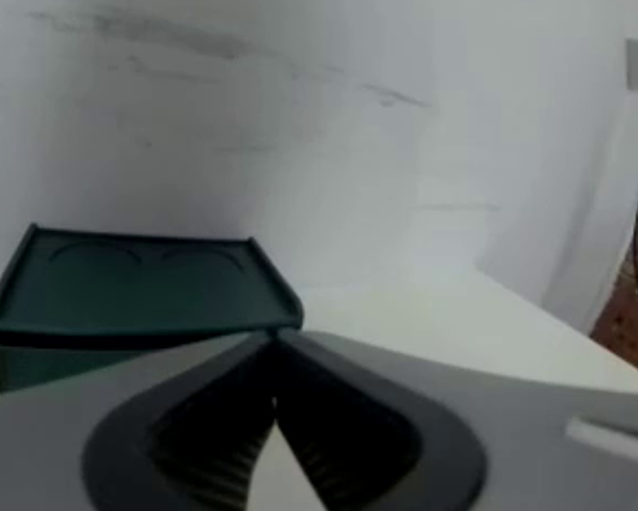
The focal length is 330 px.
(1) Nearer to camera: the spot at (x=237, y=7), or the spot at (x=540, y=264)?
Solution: the spot at (x=237, y=7)
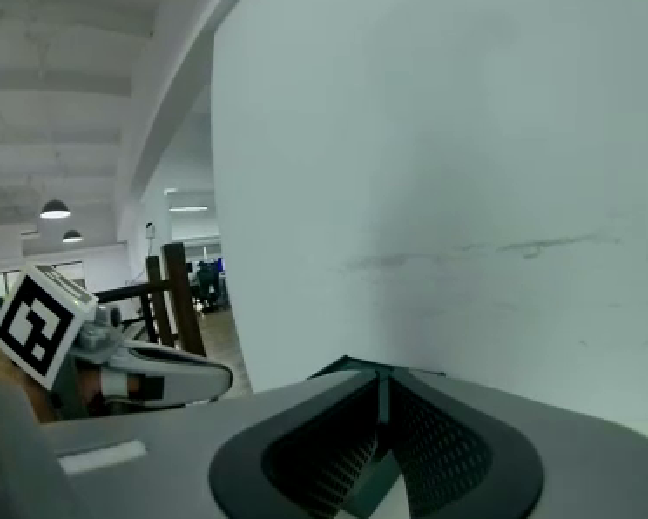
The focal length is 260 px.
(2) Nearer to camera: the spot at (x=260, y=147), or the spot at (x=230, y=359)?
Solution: the spot at (x=260, y=147)
